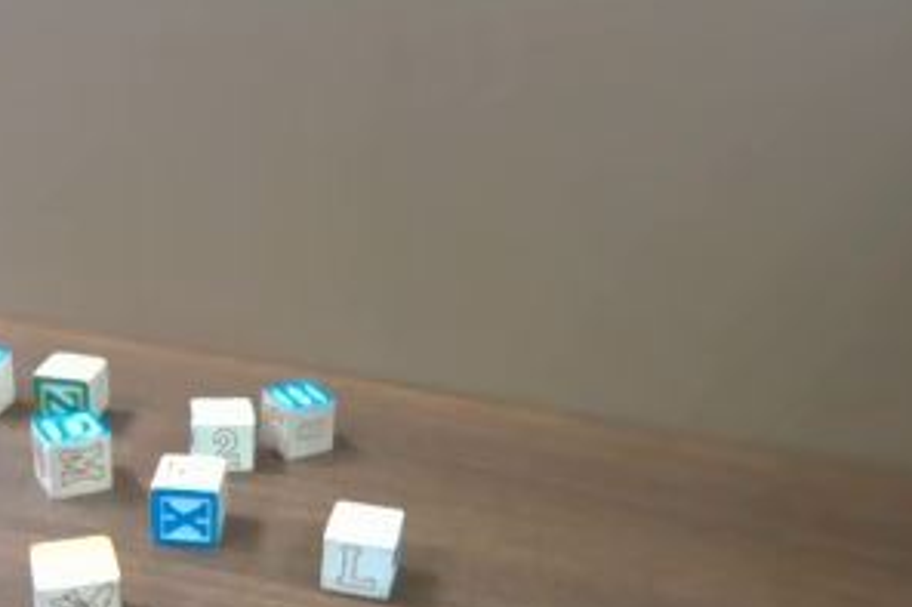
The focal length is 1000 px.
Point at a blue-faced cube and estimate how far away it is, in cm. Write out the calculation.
Pixel: (186, 491)
Opposite edges: (185, 547), (190, 458)
Size in pixels = √((190 - 185)² + (547 - 458)²) = 89 px
Physical size ≈ 4.0 cm
Distance from the camera = focal length × physical size / size in pixels = 1000 × 4.0 / 89 = 44.9 cm
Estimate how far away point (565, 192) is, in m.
0.58
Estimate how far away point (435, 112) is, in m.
0.57
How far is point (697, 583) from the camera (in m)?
0.47
